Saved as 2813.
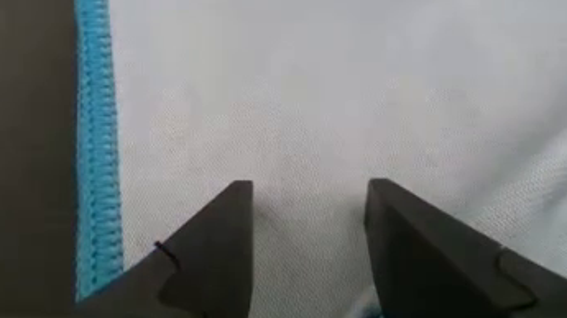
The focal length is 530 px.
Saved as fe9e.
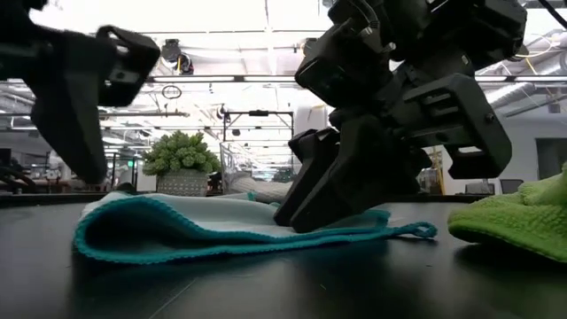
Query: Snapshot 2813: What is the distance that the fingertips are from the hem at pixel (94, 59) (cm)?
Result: 5.9 centimeters
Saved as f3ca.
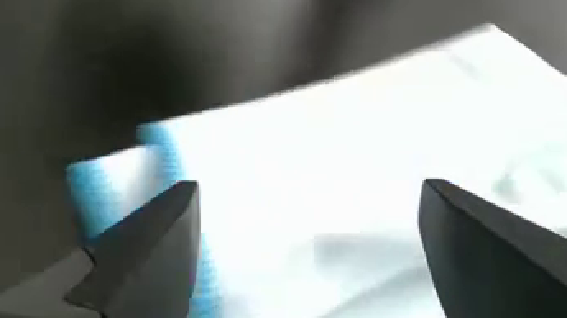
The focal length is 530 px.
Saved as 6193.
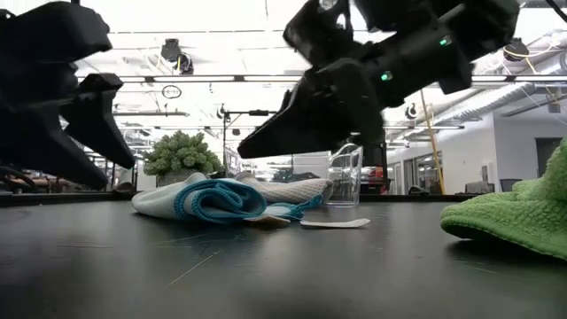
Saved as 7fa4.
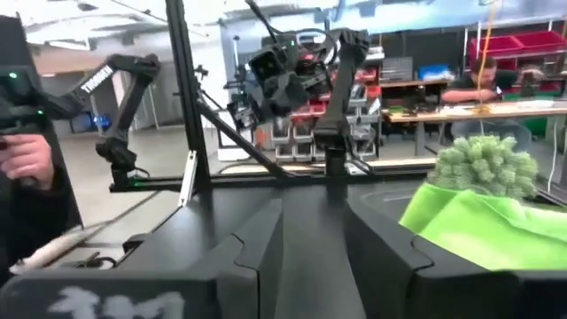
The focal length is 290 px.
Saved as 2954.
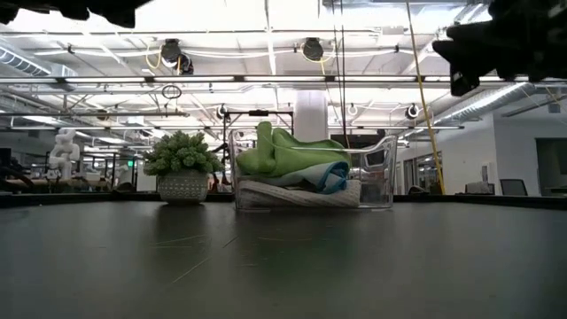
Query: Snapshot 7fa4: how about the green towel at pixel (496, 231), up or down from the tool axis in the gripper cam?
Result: down
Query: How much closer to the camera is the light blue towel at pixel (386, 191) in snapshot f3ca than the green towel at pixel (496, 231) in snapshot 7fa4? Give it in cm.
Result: 9.7 centimeters
